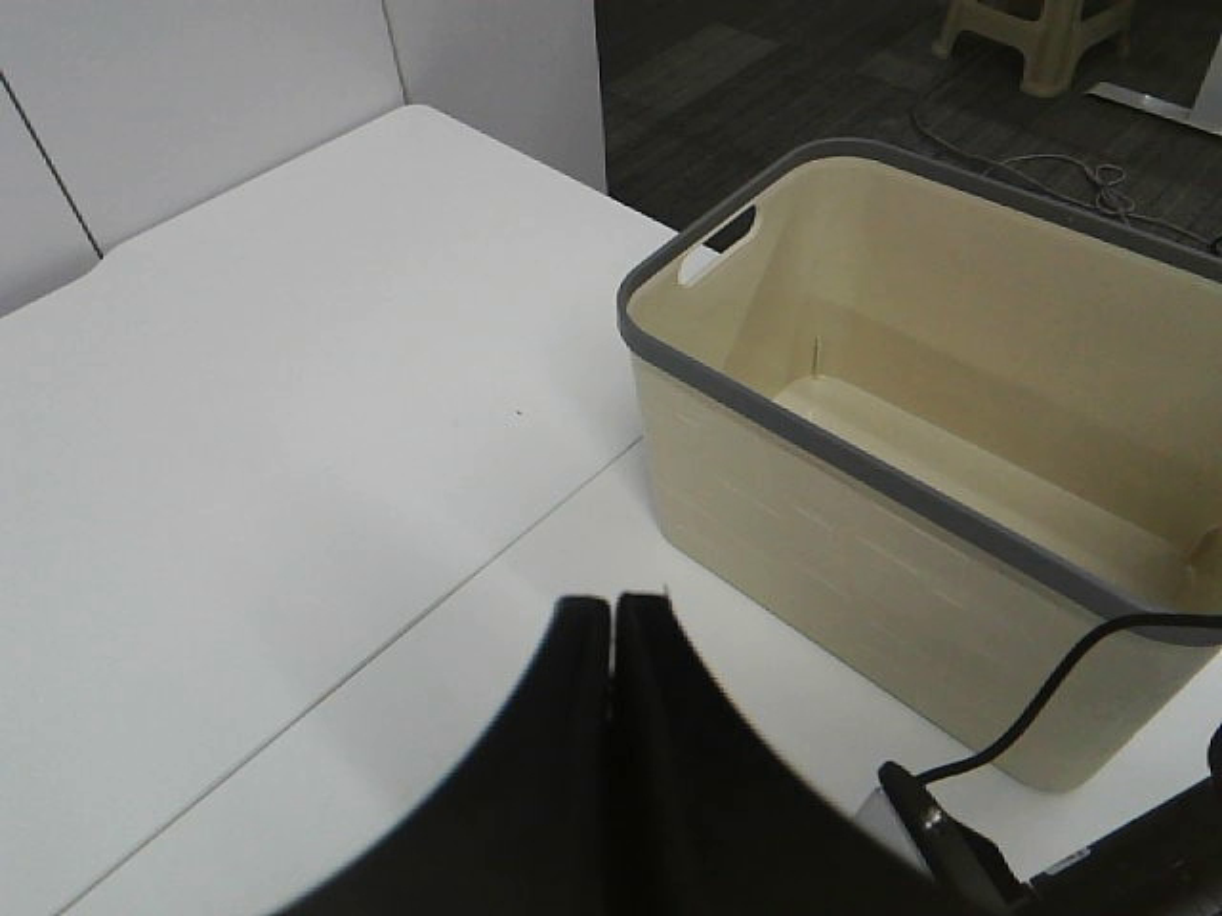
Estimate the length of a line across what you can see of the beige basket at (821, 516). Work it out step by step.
Physical size: about 30.7 cm
Opposite edges: (848, 662), (1010, 189)
Size in the image = sqrt((1010 - 848)^2 + (662 - 189)^2) = 500 px
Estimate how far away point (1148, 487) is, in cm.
62.9
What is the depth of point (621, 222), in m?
0.965
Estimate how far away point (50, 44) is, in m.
0.850
